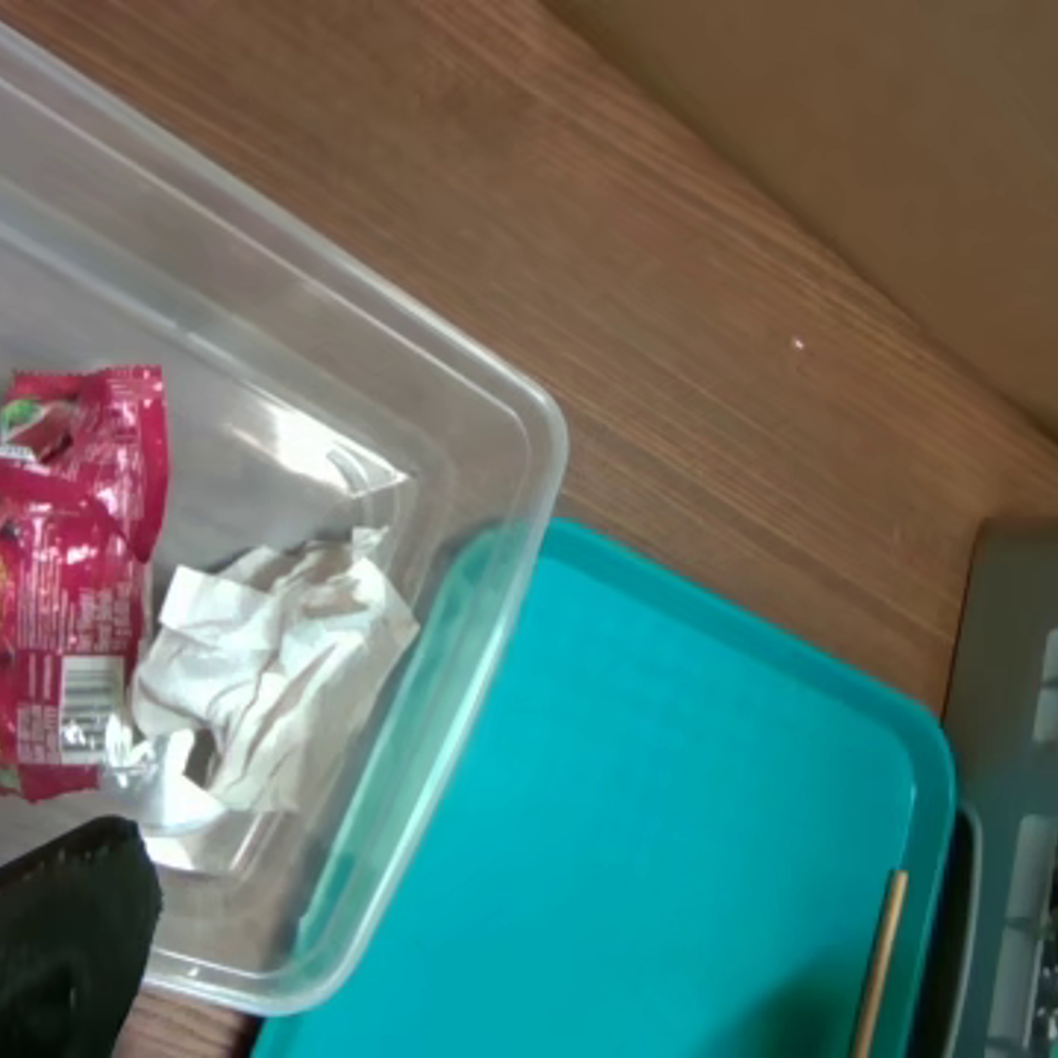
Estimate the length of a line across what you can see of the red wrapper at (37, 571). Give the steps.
Actual size ≈ 12.6 cm
Edge pixels: (33, 800), (41, 374)
Apparent size = sqrt((41 - 33)^2 + (800 - 374)^2) = 426 px
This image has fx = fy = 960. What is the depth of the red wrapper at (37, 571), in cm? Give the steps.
Depth = focal length * actual size / apparent size = 960 * 12.6 / 426 = 28.4 cm
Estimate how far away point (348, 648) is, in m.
0.302
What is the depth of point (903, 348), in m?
0.537
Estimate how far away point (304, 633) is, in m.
0.295
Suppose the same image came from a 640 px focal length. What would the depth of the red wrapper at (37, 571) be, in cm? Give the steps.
Depth = focal length * actual size / apparent size = 640 * 12.6 / 426 = 18.9 cm
